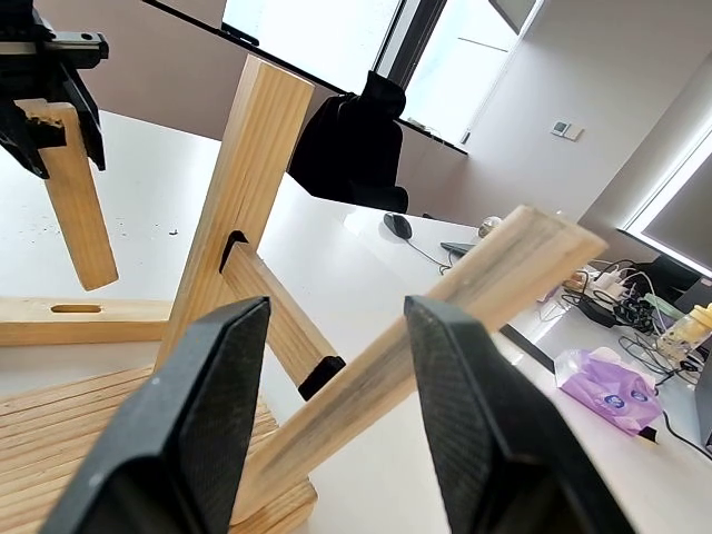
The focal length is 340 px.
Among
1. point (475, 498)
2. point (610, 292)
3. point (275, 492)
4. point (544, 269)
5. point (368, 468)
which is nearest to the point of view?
point (475, 498)

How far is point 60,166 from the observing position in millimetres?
215

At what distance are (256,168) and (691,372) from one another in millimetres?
1242

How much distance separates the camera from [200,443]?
6.2 centimetres

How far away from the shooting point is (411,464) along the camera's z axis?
0.990 feet

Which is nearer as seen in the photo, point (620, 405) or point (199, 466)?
point (199, 466)

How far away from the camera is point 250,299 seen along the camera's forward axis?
0.325ft

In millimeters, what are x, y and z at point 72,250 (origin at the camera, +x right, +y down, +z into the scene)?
(-198, -26, 244)

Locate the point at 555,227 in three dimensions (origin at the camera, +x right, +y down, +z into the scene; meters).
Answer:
(0.055, -0.015, 0.089)

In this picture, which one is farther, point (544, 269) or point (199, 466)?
point (544, 269)

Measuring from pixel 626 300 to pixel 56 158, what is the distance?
1.405m

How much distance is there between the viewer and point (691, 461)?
0.512 meters

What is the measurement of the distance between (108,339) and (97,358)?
19 millimetres

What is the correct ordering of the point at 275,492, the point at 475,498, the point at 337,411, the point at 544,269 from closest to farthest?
1. the point at 475,498
2. the point at 544,269
3. the point at 337,411
4. the point at 275,492

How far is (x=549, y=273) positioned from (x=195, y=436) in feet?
0.303

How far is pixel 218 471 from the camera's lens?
2.72 inches

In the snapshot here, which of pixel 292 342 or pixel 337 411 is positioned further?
pixel 292 342

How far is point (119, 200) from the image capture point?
1.487 ft

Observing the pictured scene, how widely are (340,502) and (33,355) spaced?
0.810 ft

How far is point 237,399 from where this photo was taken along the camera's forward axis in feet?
0.260

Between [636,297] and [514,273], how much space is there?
1.426 m

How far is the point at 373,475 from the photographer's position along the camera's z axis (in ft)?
0.913

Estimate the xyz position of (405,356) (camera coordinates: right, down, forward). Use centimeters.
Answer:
(2.0, 2.4, 11.5)
